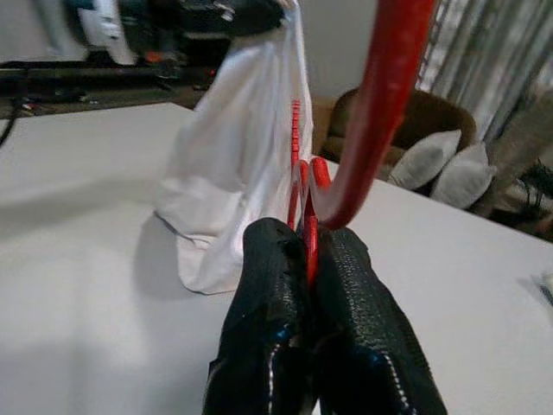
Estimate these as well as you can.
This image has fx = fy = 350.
[request] Using depth, how far is the spot at pixel (188,157) from the spot at pixel (92,207)?
A: 0.24 m
B: 0.16 m
[reply] B: 0.16 m
[request] distance camera the spot at pixel (37,313)
A: 0.27 m
B: 0.14 m
[reply] A: 0.27 m
[request] How far is the spot at pixel (37,313) from the spot at pixel (79,290)?
A: 0.02 m
B: 0.01 m
C: 0.07 m
D: 0.03 m
[reply] D: 0.03 m
[request] If you stretched a string from the spot at pixel (69,221) straight to the spot at pixel (41,47), how long would it be?
A: 0.11 m
B: 0.20 m
[reply] B: 0.20 m
[request] The spot at pixel (79,290) or the spot at pixel (41,47), farther from camera?
A: the spot at pixel (41,47)
B: the spot at pixel (79,290)
[reply] B: the spot at pixel (79,290)
[request] how far away is the spot at pixel (189,134) from the camera in this shot
A: 0.31 m
B: 0.61 m
[reply] A: 0.31 m
[request] Work out which of the spot at pixel (92,207) and the spot at pixel (188,157) is closer to the camera.
A: the spot at pixel (92,207)
B: the spot at pixel (188,157)
[reply] B: the spot at pixel (188,157)
